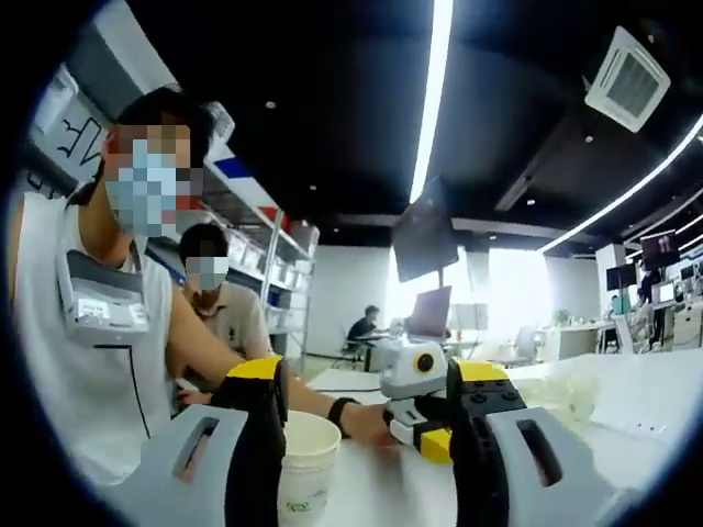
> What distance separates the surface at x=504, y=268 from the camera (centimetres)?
428 centimetres
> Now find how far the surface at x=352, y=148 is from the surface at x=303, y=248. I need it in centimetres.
175 centimetres
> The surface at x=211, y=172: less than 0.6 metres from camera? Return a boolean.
False
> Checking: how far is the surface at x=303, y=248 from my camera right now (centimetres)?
363 centimetres
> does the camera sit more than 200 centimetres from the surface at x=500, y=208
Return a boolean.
True
